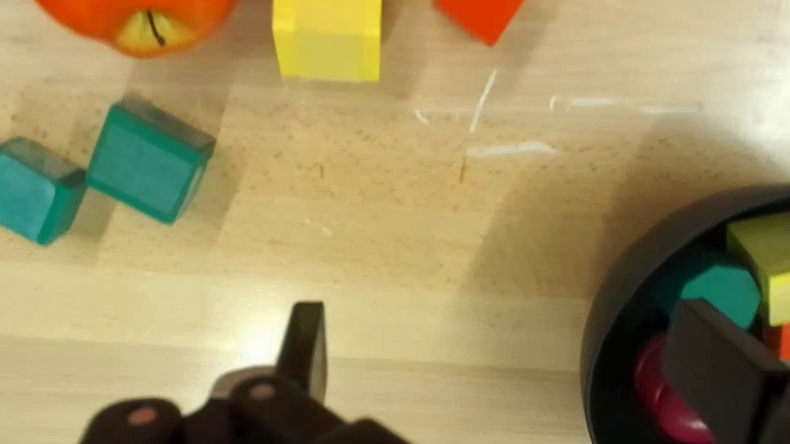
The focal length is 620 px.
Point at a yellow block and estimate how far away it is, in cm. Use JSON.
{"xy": [325, 24], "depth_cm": 23.0}
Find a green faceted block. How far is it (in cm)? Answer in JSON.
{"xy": [701, 274], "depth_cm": 27.7}
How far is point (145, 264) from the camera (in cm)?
31.1
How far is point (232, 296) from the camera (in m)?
0.319
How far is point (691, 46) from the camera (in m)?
0.274
